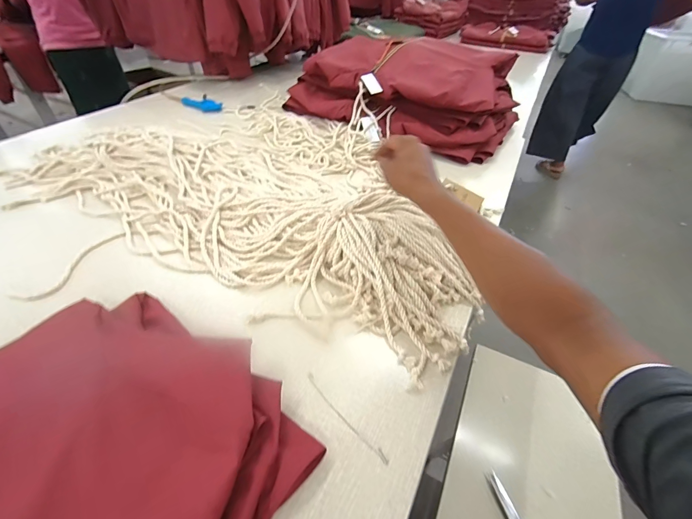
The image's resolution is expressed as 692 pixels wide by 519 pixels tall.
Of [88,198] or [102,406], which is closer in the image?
[102,406]

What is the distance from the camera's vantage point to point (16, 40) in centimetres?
156.5

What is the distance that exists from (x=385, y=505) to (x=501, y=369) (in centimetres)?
51.8

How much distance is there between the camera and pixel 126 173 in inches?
28.06

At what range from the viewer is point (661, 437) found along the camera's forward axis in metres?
0.193

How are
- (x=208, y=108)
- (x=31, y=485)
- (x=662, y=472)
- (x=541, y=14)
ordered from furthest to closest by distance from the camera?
(x=541, y=14) > (x=208, y=108) > (x=31, y=485) > (x=662, y=472)

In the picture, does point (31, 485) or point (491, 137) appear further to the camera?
point (491, 137)

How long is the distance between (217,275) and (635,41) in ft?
9.002

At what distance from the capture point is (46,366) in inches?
13.02

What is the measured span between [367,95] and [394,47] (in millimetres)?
187

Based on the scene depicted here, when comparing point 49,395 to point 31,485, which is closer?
point 31,485

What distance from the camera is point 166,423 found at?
0.990 ft

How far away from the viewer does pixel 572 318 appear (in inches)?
11.70

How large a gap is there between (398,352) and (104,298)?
1.403ft

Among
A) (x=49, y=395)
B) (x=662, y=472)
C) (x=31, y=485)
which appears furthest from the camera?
(x=49, y=395)

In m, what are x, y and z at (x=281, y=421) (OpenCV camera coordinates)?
(-0.069, 0.172, 0.347)

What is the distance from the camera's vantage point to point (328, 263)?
0.523 metres

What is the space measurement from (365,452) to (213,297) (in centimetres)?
30.1

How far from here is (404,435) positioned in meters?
0.361

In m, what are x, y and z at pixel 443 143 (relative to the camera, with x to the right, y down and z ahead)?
(0.247, -0.294, 0.828)

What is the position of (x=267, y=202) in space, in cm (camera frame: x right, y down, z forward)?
(-14.7, -10.6, 60.9)

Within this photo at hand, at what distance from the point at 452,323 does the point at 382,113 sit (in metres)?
0.635

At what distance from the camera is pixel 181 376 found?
335 millimetres
